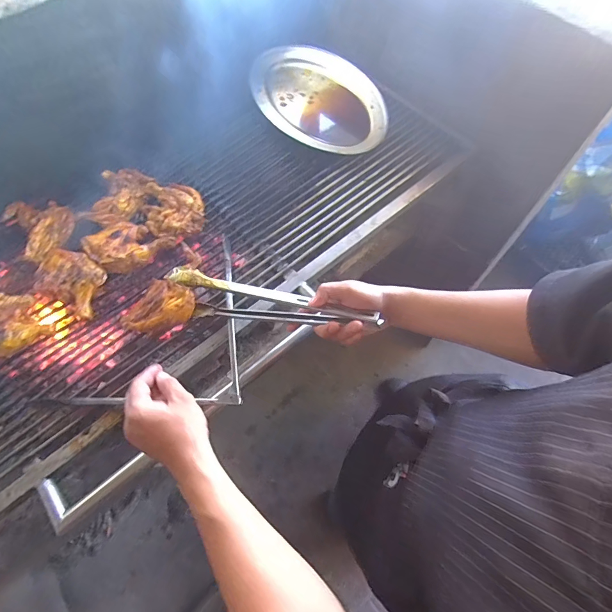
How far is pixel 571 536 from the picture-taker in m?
0.192

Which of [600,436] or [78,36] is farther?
[78,36]

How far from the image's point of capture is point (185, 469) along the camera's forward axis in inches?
15.29

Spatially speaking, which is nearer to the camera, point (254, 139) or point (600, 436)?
point (600, 436)

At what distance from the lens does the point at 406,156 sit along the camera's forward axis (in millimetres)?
796

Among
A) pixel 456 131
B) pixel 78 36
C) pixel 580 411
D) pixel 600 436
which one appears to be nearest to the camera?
pixel 600 436

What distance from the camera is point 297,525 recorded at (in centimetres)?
122.7

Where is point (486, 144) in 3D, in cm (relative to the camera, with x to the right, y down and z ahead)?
(39.4, -35.2, 77.9)

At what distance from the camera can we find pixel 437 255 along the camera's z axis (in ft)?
3.307

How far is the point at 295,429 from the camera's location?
4.667 ft

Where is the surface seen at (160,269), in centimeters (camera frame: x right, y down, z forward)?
(-31.4, -7.8, 76.9)

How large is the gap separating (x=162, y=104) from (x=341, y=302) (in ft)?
1.733

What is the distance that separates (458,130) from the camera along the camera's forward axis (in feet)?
2.580

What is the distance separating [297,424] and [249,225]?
95.7 cm

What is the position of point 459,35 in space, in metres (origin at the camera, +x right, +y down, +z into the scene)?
(0.260, -0.458, 0.604)

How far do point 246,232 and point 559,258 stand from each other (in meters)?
1.568

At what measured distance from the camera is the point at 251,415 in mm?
1436

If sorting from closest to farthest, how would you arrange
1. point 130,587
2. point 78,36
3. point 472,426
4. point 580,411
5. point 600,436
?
point 600,436 < point 580,411 < point 472,426 < point 78,36 < point 130,587

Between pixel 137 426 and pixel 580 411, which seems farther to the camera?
pixel 137 426

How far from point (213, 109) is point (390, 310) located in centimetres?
54.8

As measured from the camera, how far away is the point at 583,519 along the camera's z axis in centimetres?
18.9

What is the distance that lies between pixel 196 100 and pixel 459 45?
492mm

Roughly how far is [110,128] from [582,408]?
857mm
